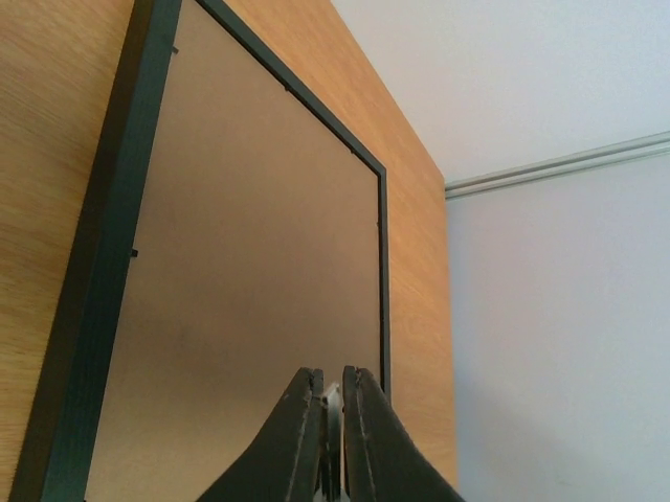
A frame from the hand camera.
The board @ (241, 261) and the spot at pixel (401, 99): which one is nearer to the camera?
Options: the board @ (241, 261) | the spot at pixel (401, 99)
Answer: the board @ (241, 261)
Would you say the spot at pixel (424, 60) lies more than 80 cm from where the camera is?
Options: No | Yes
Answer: No
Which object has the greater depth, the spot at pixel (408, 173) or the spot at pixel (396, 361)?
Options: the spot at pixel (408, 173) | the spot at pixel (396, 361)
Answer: the spot at pixel (408, 173)
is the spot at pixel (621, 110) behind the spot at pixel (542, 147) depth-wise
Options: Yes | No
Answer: No
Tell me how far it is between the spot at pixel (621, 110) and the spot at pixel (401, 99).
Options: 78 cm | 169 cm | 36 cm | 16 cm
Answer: 36 cm
